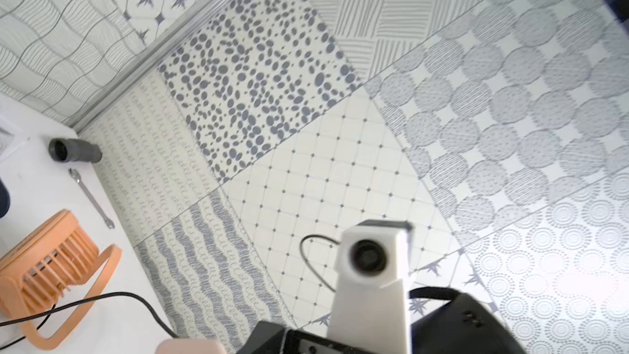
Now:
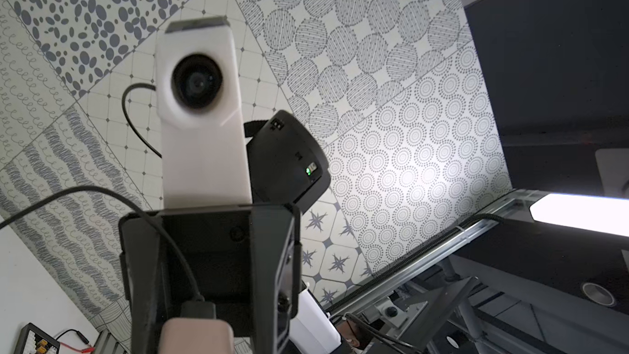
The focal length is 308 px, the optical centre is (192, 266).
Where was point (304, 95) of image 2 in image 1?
[450, 187]
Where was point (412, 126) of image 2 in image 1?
[604, 226]
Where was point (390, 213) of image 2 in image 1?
[576, 324]
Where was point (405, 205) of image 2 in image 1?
[600, 316]
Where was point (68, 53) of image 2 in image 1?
[220, 149]
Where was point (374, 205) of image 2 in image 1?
[550, 313]
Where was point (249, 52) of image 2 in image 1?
[388, 148]
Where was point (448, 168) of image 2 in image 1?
out of view
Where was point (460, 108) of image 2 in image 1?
out of view
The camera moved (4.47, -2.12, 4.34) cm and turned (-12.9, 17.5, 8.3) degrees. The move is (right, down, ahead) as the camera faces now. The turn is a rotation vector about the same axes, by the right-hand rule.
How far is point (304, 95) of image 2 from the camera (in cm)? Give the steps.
Same point in image 1: (450, 187)
Lens distortion: small, but non-square pixels can throw off triangulation
Estimated depth ≈ 59.3 cm
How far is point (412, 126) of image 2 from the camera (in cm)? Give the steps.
Same point in image 1: (604, 226)
Lens distortion: small, but non-square pixels can throw off triangulation
Estimated depth ≈ 61.1 cm
